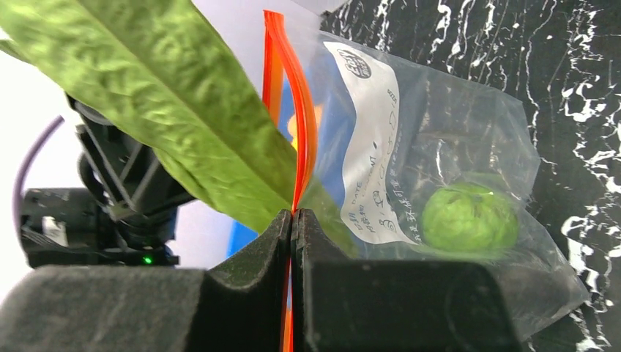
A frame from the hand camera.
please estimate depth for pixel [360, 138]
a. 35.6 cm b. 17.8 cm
b.

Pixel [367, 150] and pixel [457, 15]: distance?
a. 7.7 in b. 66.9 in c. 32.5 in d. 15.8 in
d.

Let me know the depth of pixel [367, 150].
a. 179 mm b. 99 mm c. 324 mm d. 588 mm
a.

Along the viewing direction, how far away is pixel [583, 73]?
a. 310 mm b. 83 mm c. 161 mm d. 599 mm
a.

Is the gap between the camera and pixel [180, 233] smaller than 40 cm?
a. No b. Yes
a.

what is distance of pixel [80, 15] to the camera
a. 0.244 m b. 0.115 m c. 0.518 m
b.

